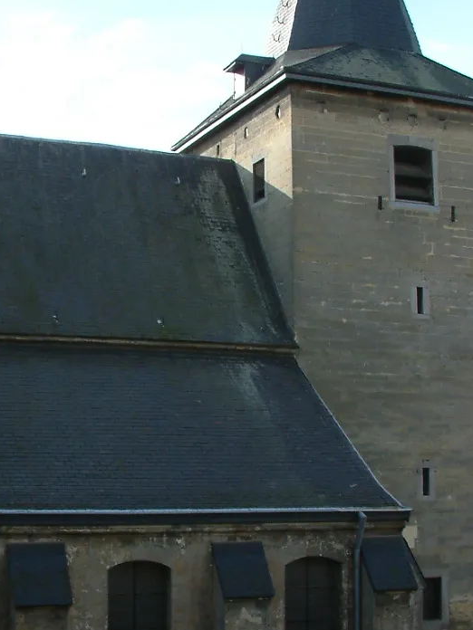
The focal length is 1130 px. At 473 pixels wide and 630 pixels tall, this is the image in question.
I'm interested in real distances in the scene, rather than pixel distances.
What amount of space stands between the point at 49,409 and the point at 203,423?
2593mm

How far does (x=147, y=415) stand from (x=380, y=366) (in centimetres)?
527

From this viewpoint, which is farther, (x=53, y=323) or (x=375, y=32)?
(x=375, y=32)

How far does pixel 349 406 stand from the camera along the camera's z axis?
2127cm

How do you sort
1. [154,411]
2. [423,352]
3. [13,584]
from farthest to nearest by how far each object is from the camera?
[423,352] > [154,411] > [13,584]

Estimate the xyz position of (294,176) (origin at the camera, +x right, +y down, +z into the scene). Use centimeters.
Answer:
(111, -268, 2169)

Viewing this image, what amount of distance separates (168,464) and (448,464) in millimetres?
6667

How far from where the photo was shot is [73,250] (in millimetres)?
21058

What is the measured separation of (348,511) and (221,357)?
4.18 meters

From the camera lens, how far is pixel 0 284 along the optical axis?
1989 cm

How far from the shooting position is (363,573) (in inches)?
708

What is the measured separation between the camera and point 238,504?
684 inches

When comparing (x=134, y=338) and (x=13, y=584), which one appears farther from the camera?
(x=134, y=338)

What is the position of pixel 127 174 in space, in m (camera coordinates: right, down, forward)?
(-2.22, -2.87, 22.85)

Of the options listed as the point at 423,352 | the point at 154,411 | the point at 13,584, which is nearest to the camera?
the point at 13,584

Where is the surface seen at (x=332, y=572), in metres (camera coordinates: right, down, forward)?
(1.54, 4.15, 18.19)

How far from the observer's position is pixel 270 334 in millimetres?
21068

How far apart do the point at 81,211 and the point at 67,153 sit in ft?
5.00

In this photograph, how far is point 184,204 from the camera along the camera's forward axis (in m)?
23.0

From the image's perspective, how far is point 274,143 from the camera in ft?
74.2

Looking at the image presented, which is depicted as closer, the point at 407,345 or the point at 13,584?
the point at 13,584

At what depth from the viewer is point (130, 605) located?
56.2 ft

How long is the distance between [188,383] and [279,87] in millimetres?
6432
